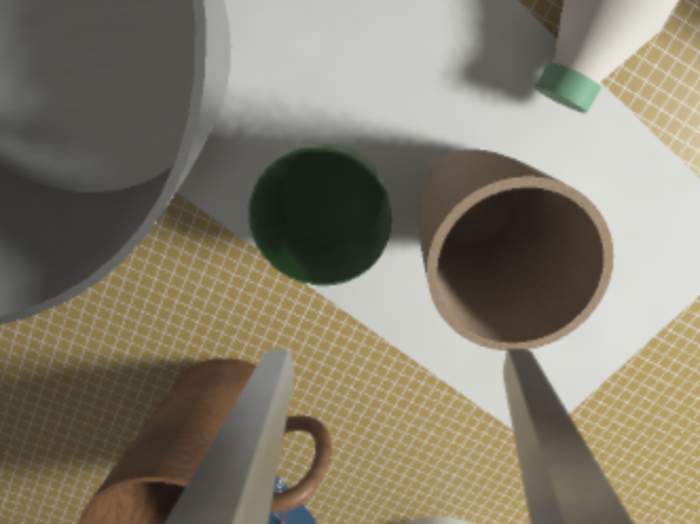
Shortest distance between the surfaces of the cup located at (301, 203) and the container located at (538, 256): 0.013 m
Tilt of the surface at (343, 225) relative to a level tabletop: 0°
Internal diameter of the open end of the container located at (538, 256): 0.062 m
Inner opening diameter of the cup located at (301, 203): 0.067 m
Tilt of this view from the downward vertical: 21°
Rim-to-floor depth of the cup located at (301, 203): 0.051 m
